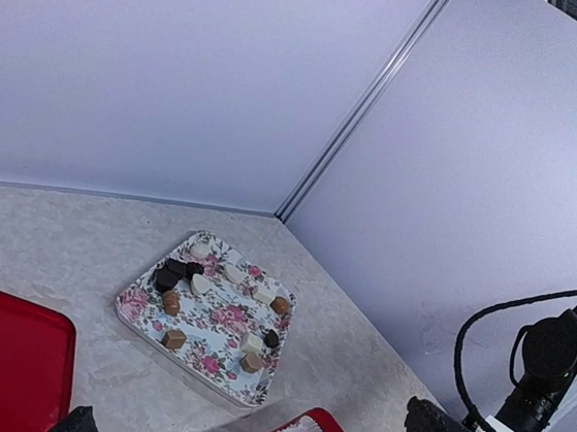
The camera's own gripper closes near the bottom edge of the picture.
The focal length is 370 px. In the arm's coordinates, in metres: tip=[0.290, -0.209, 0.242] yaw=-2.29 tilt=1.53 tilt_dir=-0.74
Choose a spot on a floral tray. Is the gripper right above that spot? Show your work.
Floral tray: at (216, 319)
Where the gripper would land: below the picture
Gap right in the picture ~ 0.086 m
Gap up in the picture ~ 0.332 m
Picture right, in the arm's axes = (cos(yaw), sin(yaw)) = (cos(-2.29), sin(-2.29)) = (-0.659, -0.752)
Picture up, in the arm's axes = (-sin(yaw), cos(yaw)) = (0.752, -0.659)
Move = gap right * picture right + gap up * picture up = 0.086 * (-0.659, -0.752) + 0.332 * (0.752, -0.659) = (0.193, -0.283) m
Goal = tip + move = (0.290, -0.209) + (0.193, -0.283) = (0.483, -0.492) m
Distance to move = sqrt(0.193**2 + (-0.283)**2) = 0.343 m
Lined up (within 0.02 m)? 0.343 >= 0.02, so no
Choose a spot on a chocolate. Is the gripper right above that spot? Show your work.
Chocolate: at (174, 339)
Where the gripper would land: below the picture
Gap right in the picture ~ 0.030 m
Gap up in the picture ~ 0.246 m
Picture right, in the arm's axes = (cos(yaw), sin(yaw)) = (cos(-2.29), sin(-2.29)) = (-0.659, -0.752)
Picture up, in the arm's axes = (-sin(yaw), cos(yaw)) = (0.752, -0.659)
Move = gap right * picture right + gap up * picture up = 0.030 * (-0.659, -0.752) + 0.246 * (0.752, -0.659) = (0.165, -0.185) m
Goal = tip + move = (0.290, -0.209) + (0.165, -0.185) = (0.455, -0.394) m
Distance to move = sqrt(0.165**2 + (-0.185)**2) = 0.248 m
Lined up (within 0.02 m)? 0.248 >= 0.02, so no
